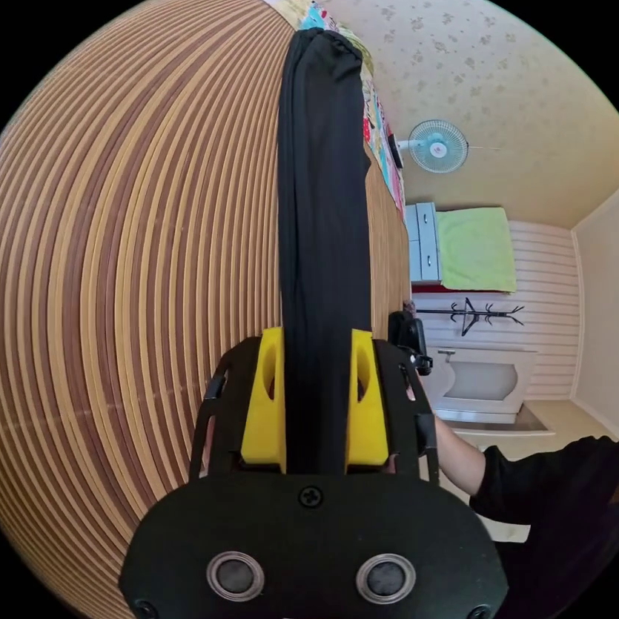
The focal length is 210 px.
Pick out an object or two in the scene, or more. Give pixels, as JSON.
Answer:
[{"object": "black pants", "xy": [325, 216]}]

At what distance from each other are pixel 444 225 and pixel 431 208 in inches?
12.33

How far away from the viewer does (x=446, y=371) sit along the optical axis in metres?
2.746

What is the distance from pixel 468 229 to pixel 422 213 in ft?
2.339

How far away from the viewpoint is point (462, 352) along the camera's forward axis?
8.697 feet

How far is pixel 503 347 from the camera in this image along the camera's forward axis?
7.516ft

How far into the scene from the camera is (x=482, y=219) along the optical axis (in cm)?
220.5

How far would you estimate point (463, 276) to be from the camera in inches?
97.24

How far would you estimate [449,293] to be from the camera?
2.791 meters

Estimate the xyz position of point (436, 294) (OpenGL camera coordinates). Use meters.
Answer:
(1.973, 0.277, -2.911)

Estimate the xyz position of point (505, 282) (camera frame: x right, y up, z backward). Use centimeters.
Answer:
(272.0, 47.2, -211.6)

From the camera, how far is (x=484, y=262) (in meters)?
2.279

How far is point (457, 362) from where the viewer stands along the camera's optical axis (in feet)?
8.796

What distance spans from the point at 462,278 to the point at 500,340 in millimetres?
1172
